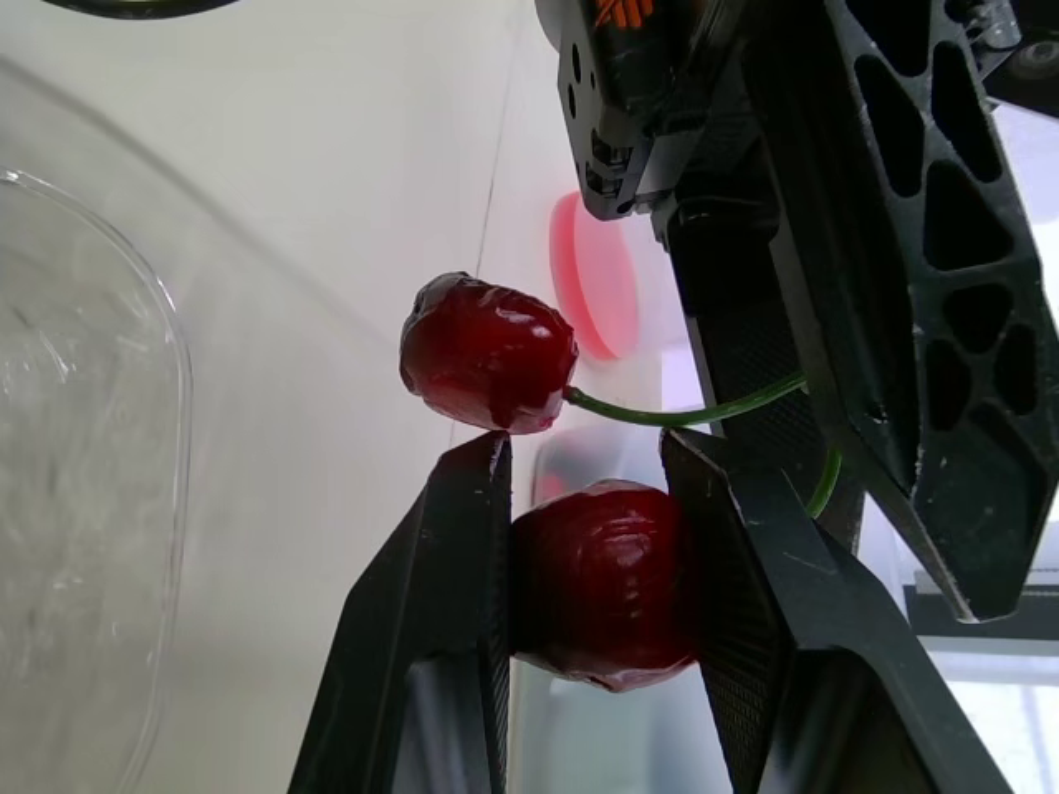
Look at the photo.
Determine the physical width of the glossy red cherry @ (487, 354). About 2.8 centimeters.
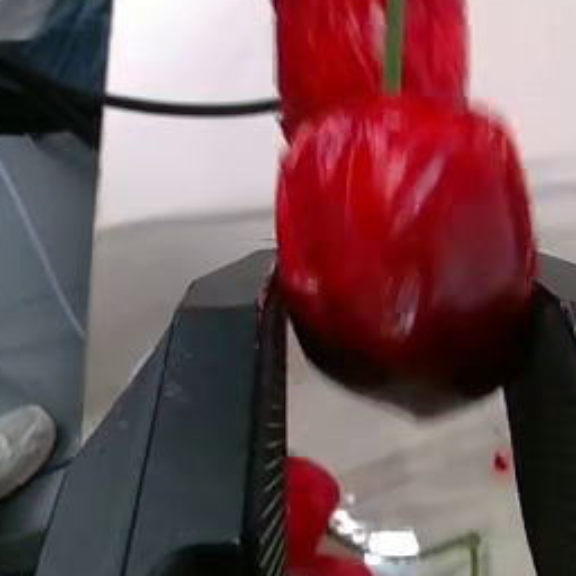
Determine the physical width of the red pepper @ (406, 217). About 2.4 centimeters.
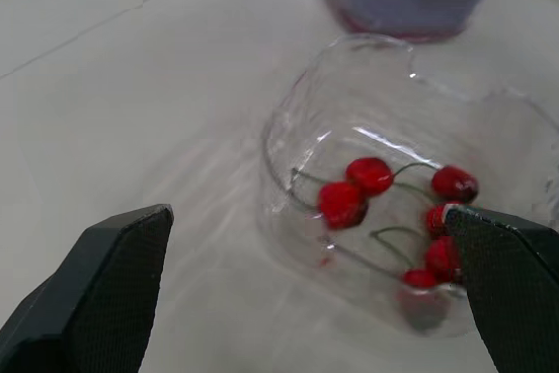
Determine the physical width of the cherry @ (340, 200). About 3.2 centimeters.
